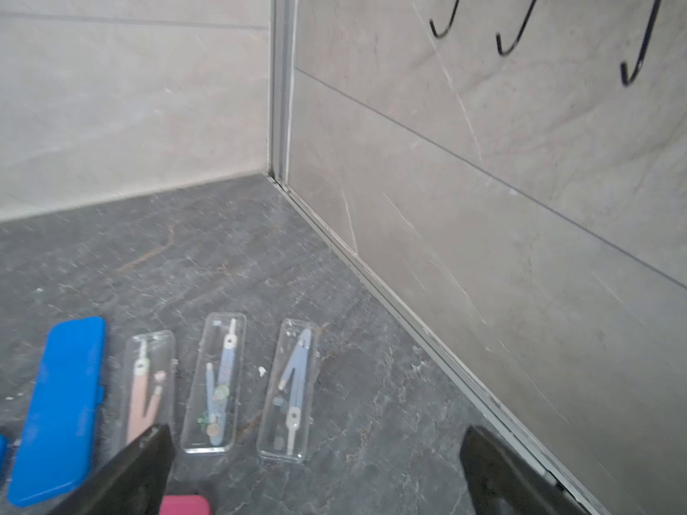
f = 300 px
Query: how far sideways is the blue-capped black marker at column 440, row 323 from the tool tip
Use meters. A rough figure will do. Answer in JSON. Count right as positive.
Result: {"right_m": null}
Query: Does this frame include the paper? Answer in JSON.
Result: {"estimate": false}
